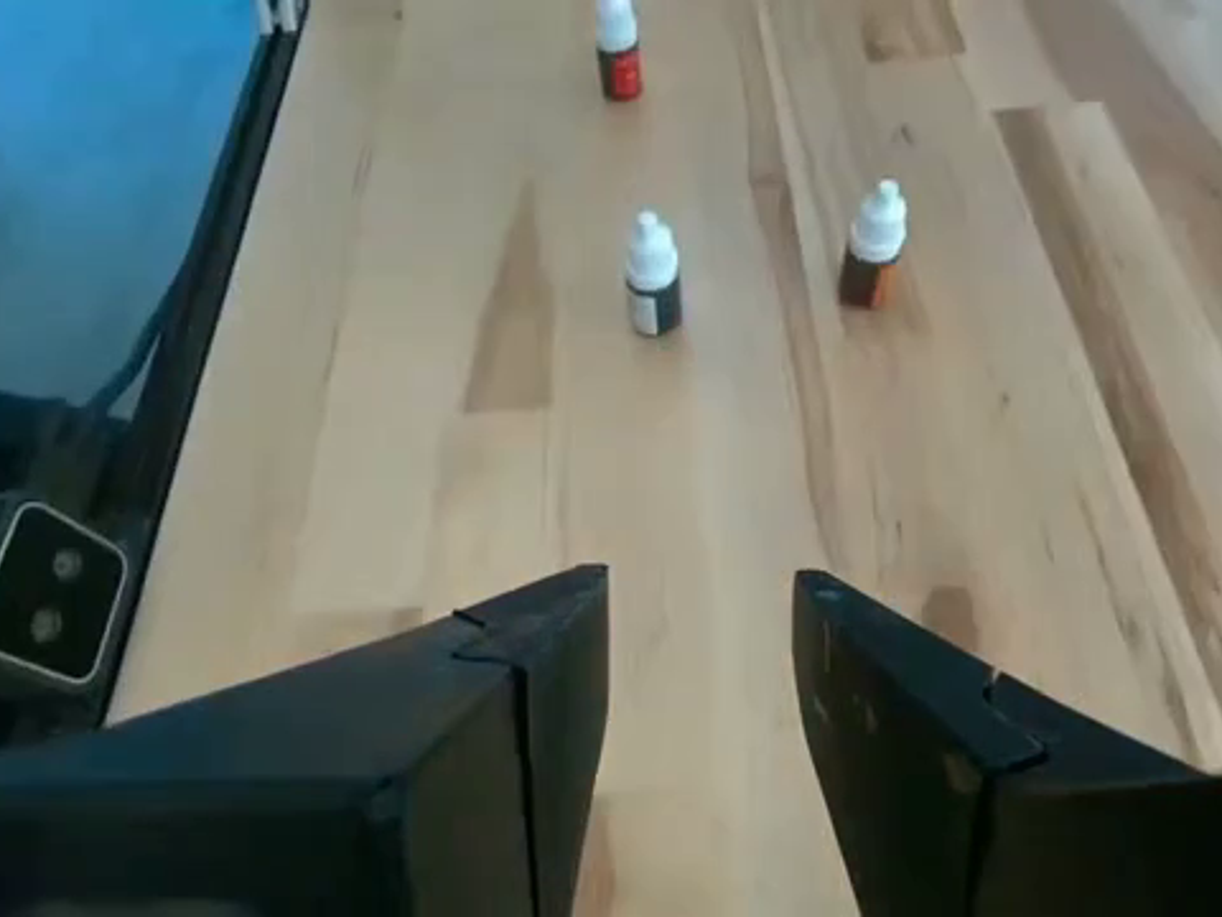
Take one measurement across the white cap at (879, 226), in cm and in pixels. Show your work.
Physical span ≈ 2.4 cm
Opposite edges: (879, 184), (879, 261)
Apparent span = 261 - 184 = 77 px
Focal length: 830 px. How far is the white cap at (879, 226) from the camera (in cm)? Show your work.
Distance = focal length × physical span / apparent span = 830 × 2.4 / 77 = 25.9 cm
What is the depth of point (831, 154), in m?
0.334
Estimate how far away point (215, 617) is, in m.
0.255
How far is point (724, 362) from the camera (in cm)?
28.6
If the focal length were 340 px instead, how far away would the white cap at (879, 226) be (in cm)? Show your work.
Distance = focal length × physical span / apparent span = 340 × 2.4 / 77 = 10.6 cm
